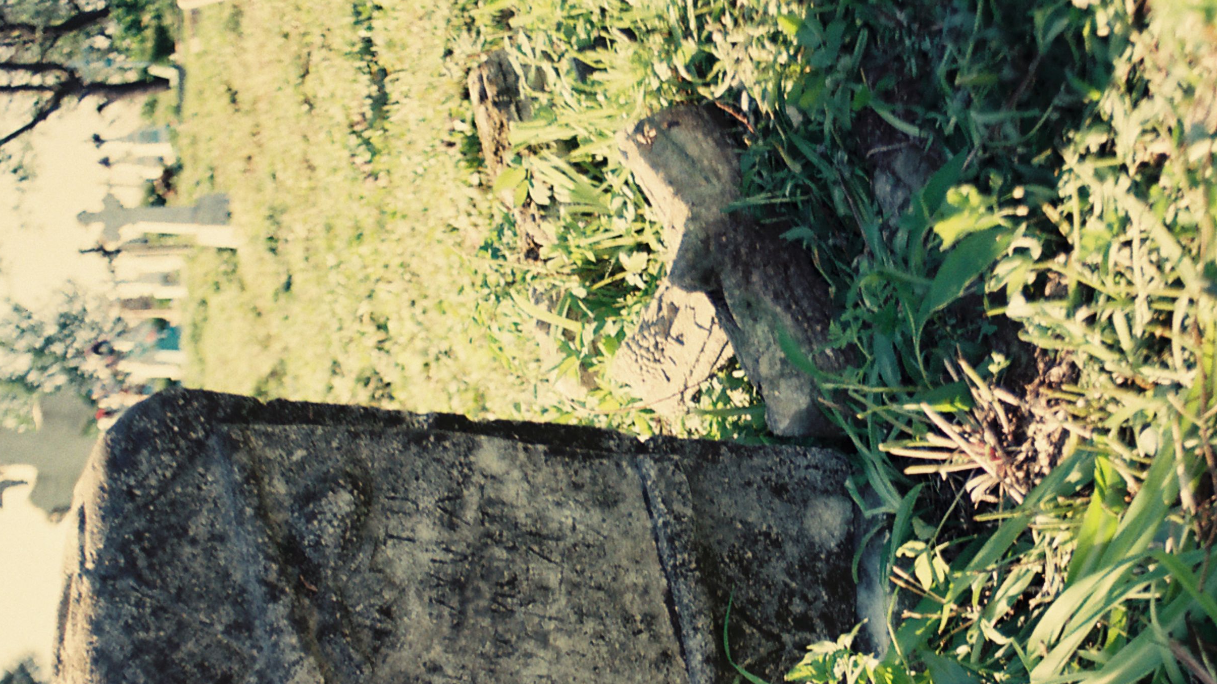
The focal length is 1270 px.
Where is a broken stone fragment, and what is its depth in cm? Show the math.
Pixel: (729, 274)
Endpoints: (656, 114), (802, 434)
Size in the image = √((802 - 656)² + (434 - 114)²) = 352 px
Physical size ≈ 33.0 cm
Distance from the camera = focal length × physical size / size in the image = 1270 × 33.0 / 352 = 119.1 cm
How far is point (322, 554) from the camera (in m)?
0.912
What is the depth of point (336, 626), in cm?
90.4
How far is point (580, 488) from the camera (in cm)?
99.6
